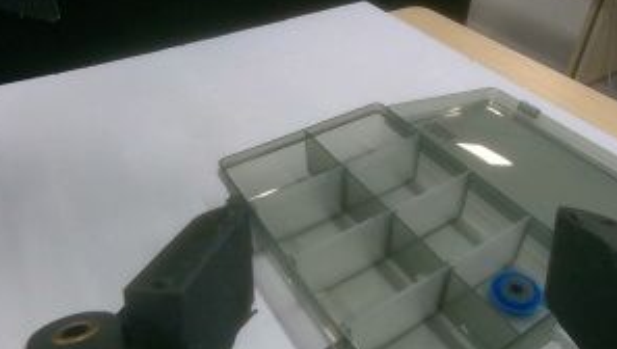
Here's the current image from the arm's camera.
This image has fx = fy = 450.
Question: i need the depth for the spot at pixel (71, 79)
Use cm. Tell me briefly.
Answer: That's 46.7 centimeters.

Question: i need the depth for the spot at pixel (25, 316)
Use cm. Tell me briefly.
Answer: That's 26.4 centimeters.

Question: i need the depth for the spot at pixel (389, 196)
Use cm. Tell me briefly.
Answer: That's 32.2 centimeters.

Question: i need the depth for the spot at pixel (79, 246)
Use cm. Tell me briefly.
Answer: That's 30.3 centimeters.

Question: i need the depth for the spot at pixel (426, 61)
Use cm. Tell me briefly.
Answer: That's 48.0 centimeters.

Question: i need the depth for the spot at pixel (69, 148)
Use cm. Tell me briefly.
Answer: That's 38.4 centimeters.

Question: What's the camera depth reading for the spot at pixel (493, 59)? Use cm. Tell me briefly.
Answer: 52.2 centimeters from the camera.

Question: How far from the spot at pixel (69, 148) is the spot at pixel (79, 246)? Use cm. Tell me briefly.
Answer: About 11.4 centimeters apart.

